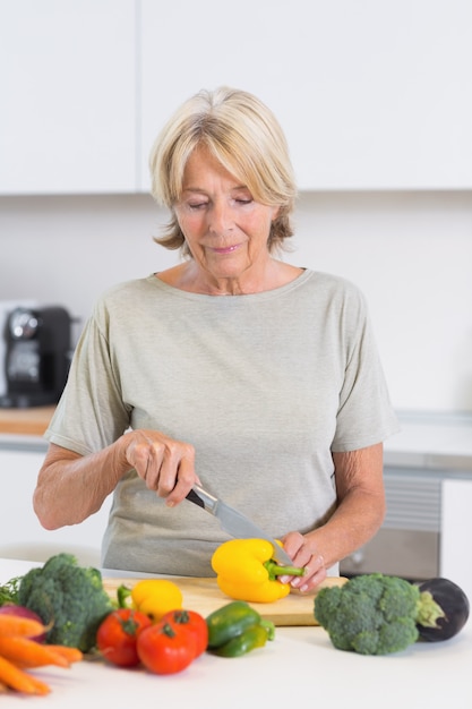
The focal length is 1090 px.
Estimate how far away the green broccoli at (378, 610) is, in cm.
128.2
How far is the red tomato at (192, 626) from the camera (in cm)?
122.9
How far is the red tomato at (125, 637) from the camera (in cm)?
123.1
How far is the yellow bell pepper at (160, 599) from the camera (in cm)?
131.4
